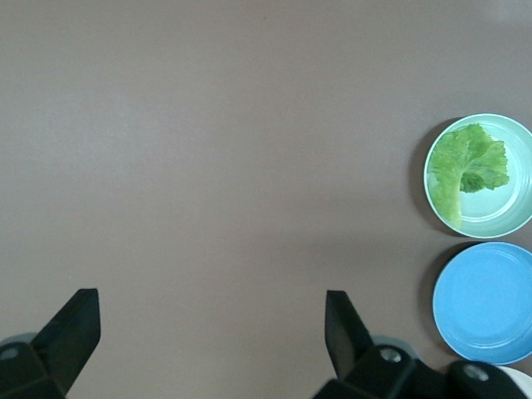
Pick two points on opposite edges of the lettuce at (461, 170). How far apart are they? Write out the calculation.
Actual span: about 14.1 cm
Endpoints: (432, 199), (495, 140)
Apparent span = sqrt((495 - 432)^2 + (199 - 140)^2) = 86 px
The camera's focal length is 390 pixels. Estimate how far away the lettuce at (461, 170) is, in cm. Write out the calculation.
Depth = focal length * actual span / apparent span = 390 * 14.1 / 86 = 63.9 cm
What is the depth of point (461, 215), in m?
0.624
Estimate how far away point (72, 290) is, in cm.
63.3
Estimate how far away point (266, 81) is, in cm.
62.9
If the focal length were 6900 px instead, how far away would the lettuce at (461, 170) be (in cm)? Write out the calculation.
Depth = focal length * actual span / apparent span = 6900 * 14.1 / 86 = 1131.3 cm
